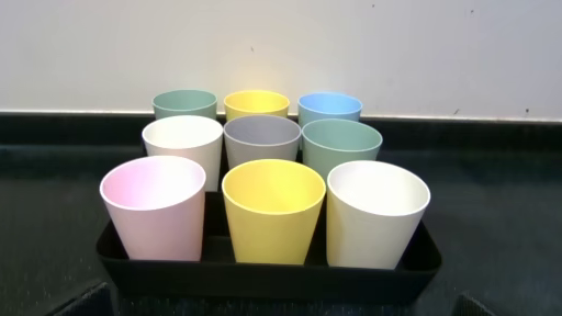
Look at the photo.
I need the width of the white cup at (x=377, y=214).
65 mm.
Roughly how far is the black tray at (x=270, y=279) from the white cup at (x=377, y=214) in the actual scene?
90 mm.
